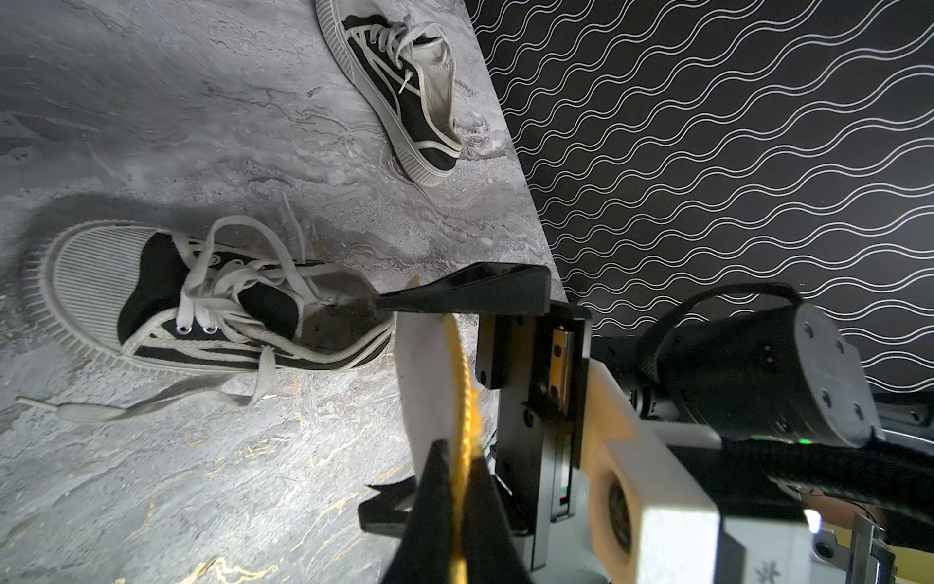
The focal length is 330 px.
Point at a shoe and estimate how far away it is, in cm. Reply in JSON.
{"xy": [397, 63], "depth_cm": 34.8}
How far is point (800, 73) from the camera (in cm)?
44.4
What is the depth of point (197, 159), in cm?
27.8
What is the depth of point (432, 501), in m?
0.071
